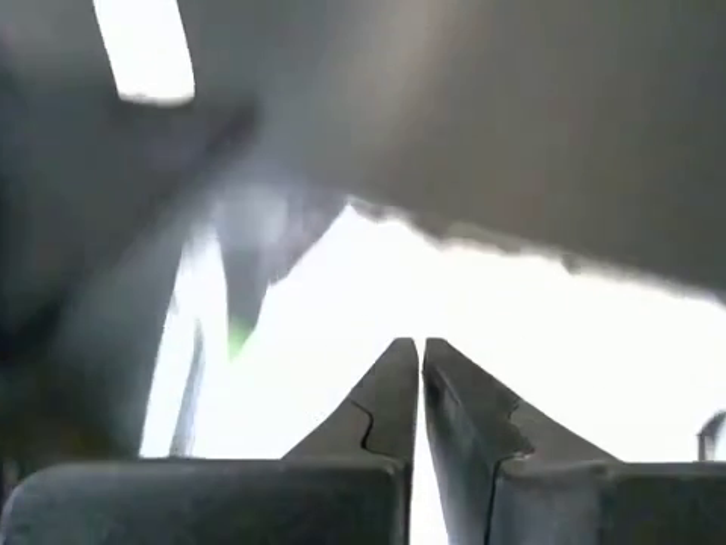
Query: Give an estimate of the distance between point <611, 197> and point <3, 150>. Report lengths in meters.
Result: 0.281 meters
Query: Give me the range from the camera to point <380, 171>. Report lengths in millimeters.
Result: 232 millimeters
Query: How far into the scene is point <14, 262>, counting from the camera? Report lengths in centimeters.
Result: 22.6 centimeters
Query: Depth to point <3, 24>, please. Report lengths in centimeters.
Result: 21.6 centimeters
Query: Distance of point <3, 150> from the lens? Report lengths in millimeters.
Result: 218 millimeters
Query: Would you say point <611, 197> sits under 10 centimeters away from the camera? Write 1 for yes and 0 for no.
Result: 0
